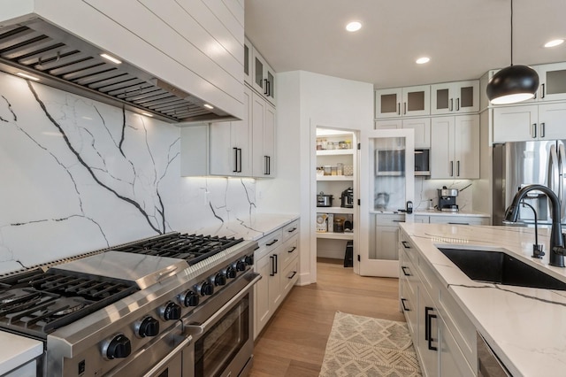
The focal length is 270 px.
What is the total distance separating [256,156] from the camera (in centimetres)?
298

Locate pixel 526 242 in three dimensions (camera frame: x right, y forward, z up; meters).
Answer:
(1.58, 1.77, -0.35)

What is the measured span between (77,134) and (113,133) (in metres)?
0.22

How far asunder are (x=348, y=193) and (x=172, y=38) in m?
3.81

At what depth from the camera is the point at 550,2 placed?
2.30m

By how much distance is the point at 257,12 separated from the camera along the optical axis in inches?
94.9

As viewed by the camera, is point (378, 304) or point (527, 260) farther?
point (378, 304)

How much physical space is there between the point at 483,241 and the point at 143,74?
2.22m

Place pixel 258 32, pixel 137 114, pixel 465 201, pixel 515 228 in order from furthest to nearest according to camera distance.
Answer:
1. pixel 465 201
2. pixel 258 32
3. pixel 515 228
4. pixel 137 114

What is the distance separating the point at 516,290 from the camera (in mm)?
1024

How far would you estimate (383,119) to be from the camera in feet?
14.3

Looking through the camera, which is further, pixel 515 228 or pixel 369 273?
pixel 369 273

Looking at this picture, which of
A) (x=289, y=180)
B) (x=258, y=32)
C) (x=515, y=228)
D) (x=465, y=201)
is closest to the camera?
(x=515, y=228)

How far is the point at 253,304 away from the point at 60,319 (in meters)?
1.38

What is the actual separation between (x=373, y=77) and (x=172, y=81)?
3.32 m

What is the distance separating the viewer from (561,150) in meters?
3.17

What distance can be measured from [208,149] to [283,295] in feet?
5.57

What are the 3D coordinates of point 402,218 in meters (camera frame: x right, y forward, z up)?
(1.71, 3.88, -0.42)

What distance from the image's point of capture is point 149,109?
5.76 ft

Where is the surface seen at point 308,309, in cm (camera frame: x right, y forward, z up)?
(27, 291, -129)

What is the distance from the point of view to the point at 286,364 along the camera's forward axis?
2.04 m

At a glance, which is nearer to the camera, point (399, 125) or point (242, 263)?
point (242, 263)

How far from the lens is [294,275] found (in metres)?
3.25
